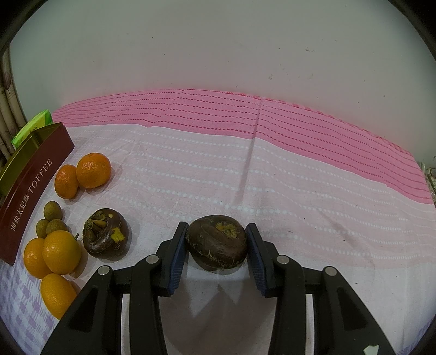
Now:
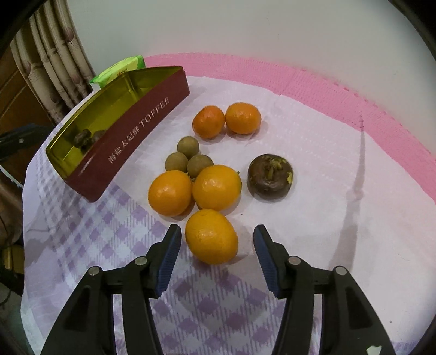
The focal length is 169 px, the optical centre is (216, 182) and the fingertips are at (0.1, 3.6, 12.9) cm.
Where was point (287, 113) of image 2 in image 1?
[150, 147]
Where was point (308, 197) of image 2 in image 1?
[150, 251]
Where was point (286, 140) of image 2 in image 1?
[138, 182]
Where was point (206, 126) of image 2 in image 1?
[60, 189]
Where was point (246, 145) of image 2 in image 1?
[98, 199]
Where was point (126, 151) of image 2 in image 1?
[24, 217]
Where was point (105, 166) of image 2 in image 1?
[12, 234]
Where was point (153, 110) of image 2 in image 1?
[37, 175]
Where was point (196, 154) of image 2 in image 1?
[53, 219]
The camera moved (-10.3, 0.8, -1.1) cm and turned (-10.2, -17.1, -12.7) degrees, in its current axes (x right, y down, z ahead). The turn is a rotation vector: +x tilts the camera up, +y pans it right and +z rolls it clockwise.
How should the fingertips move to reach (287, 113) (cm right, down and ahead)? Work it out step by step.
Same point in image 1: (150, 147)
Lens distortion: too large to triangulate
Depth by eye ~ 19.9 cm
Right of the camera ~ 9.6 cm
Down from the camera ~ -9.4 cm
Offset = (right, down, depth) - fingertips = (9.6, -9.4, 19.9) - (0.1, 3.6, 12.9) = (9.5, -13.0, 7.0) cm
If I closed now, would that point be between the fingertips? no
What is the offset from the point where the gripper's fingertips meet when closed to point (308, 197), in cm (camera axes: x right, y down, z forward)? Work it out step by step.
Same point in image 1: (150, 251)
Lens distortion: too large to triangulate
Depth by eye ~ 13.8 cm
Right of the camera ~ 8.4 cm
Down from the camera ~ 1.4 cm
Offset = (right, down, depth) - fingertips = (8.4, 1.4, 13.8) - (0.1, 3.6, 12.9) = (8.3, -2.2, 0.9) cm
If I closed now, would that point be between the fingertips? no
